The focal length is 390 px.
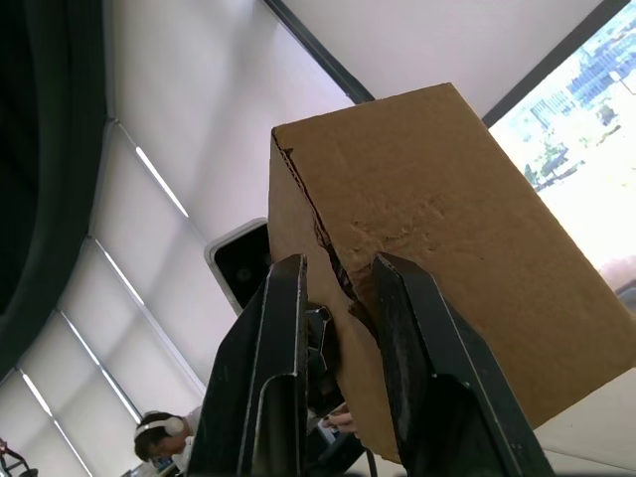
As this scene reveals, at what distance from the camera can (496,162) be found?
12.3 centimetres

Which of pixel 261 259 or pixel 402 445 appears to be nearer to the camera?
pixel 402 445

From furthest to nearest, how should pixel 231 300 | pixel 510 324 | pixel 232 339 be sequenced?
pixel 231 300, pixel 510 324, pixel 232 339

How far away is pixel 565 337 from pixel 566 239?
32mm

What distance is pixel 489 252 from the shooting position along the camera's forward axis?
0.106 m

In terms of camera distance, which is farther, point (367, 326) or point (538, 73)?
point (538, 73)

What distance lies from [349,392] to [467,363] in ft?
0.249

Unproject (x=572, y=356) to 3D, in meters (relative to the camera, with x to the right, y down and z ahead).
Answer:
(0.062, 0.029, 0.094)

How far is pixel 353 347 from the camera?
0.384ft

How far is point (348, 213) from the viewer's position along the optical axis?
11.0cm

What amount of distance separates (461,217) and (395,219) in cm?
2.0

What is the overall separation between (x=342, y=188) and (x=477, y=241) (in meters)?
0.041

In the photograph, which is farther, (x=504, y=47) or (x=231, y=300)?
(x=504, y=47)

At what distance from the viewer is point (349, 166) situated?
116 millimetres

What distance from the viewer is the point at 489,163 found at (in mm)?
123

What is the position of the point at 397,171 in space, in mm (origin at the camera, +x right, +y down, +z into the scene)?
(24, -20, 118)

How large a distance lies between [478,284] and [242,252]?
0.141 m

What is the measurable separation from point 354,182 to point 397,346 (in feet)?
0.178

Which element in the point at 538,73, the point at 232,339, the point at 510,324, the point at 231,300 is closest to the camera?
the point at 232,339

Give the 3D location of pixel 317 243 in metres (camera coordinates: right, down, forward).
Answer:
(0.000, 0.002, 0.121)

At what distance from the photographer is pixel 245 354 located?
0.064m

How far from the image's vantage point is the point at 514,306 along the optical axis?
0.323 ft

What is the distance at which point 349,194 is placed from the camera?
113mm
